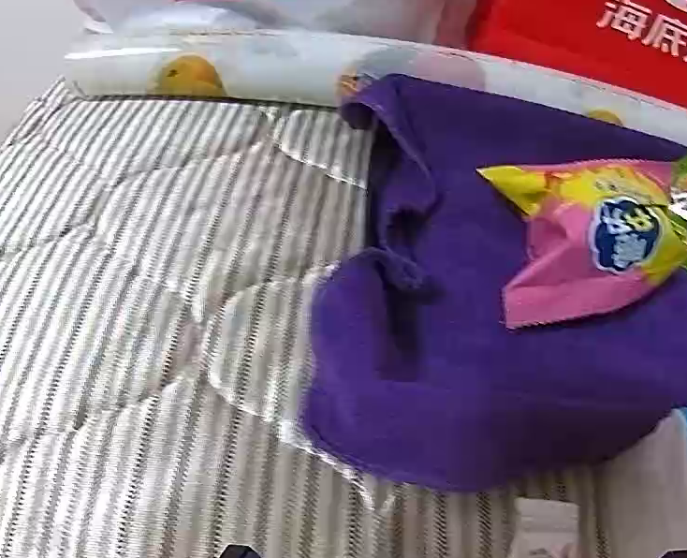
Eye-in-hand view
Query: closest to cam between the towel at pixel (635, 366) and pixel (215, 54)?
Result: The towel at pixel (635, 366).
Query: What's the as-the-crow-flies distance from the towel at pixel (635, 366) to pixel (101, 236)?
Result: 10.2in.
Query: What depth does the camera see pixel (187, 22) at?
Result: 12.6in.
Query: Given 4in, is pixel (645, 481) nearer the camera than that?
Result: No.
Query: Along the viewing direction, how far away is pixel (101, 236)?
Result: 10.4in.
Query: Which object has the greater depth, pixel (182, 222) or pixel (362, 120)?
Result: Pixel (362, 120).
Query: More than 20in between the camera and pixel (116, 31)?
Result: No.
